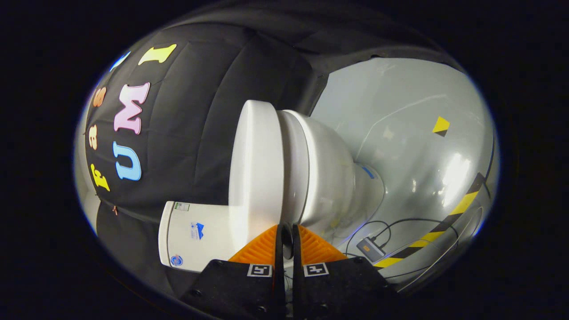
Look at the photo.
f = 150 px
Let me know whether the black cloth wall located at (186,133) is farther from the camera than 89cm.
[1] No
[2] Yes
1
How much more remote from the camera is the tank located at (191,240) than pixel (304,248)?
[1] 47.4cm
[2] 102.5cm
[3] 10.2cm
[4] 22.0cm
4
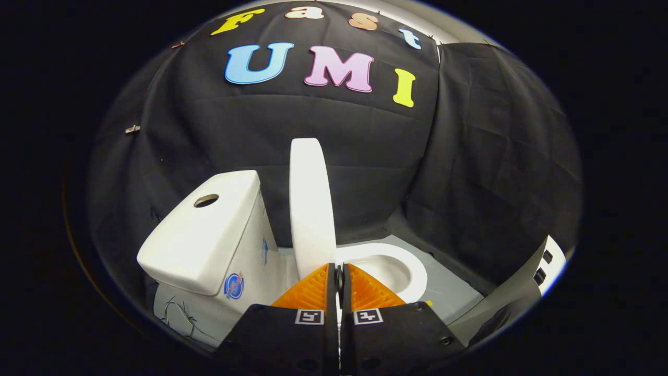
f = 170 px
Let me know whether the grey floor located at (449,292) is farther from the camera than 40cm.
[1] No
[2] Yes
2
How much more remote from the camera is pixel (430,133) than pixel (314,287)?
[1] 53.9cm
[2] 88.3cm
2
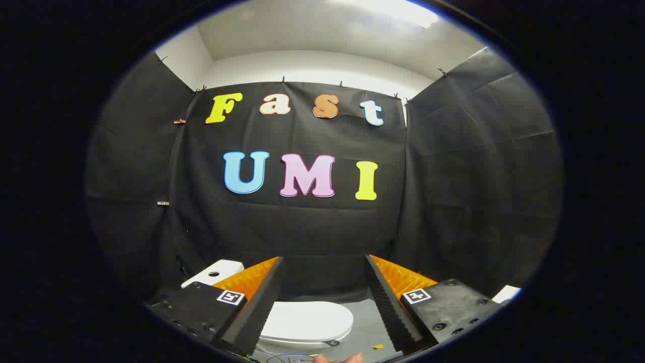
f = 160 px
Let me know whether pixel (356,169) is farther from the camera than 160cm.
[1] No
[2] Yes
1
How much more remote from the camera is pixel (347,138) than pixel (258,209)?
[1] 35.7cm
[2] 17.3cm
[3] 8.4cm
2
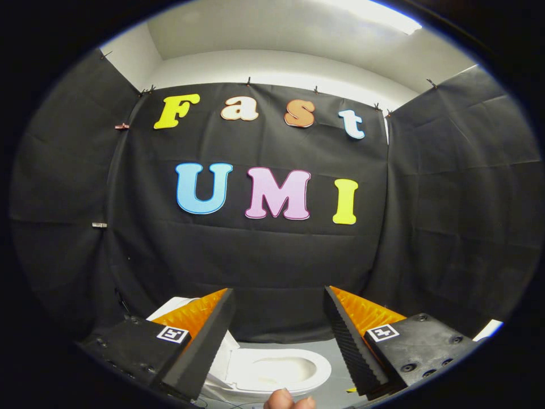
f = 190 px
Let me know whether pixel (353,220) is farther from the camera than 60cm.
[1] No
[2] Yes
2
